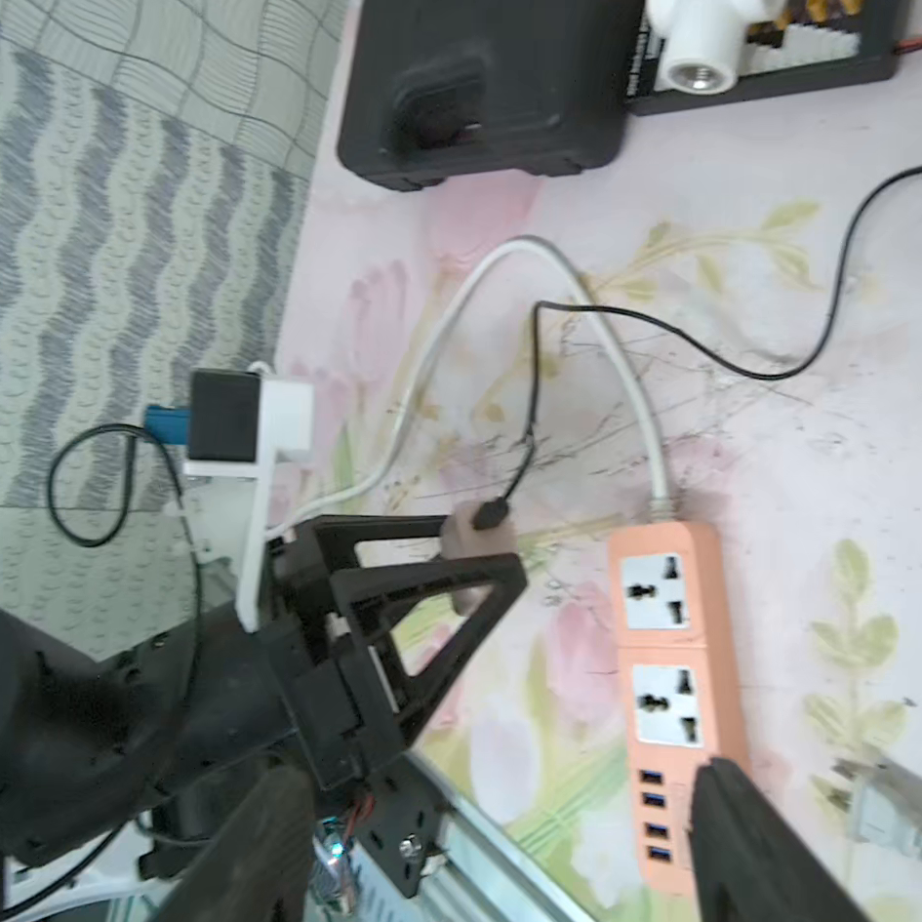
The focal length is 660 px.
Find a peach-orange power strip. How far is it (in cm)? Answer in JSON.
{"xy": [674, 652], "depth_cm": 31.8}
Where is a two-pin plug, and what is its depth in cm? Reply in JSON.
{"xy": [885, 813], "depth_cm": 26.5}
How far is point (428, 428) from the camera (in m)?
0.499
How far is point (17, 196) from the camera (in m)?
0.535
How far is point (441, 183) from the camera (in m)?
0.518
